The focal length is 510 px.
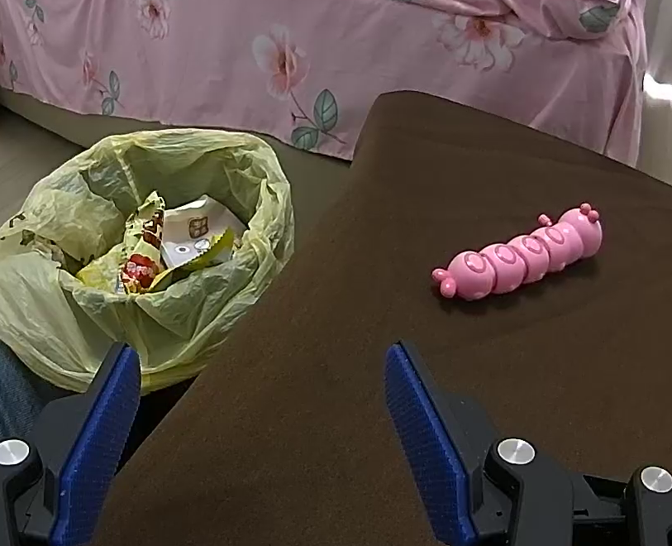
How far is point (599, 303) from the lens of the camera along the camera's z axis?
328 millimetres

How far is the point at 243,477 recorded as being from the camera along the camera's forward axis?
0.732 feet

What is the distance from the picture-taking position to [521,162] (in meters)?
0.440

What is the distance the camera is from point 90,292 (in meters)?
0.315

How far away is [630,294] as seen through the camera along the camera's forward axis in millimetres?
338

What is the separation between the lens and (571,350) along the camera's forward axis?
298 millimetres

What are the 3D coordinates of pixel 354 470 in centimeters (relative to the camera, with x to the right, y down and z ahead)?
(1.1, 9.5, 23.4)

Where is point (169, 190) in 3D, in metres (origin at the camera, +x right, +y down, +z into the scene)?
(-0.162, -0.079, 0.477)

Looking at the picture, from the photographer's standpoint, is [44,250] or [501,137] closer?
[44,250]

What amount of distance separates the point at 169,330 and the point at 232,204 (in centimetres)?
19.3

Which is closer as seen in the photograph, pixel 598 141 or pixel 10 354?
pixel 10 354

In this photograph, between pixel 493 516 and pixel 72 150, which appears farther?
pixel 72 150

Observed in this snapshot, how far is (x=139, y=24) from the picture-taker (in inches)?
33.34

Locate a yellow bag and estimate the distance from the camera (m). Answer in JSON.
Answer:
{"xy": [130, 323], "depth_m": 0.322}

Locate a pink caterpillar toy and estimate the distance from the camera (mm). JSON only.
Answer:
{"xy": [522, 256], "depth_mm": 319}

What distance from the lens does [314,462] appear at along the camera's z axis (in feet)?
0.769

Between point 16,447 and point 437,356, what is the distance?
0.795 ft

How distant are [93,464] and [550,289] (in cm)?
31.7

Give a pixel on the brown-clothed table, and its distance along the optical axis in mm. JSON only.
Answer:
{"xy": [344, 441], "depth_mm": 244}

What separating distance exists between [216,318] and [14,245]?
0.602 ft
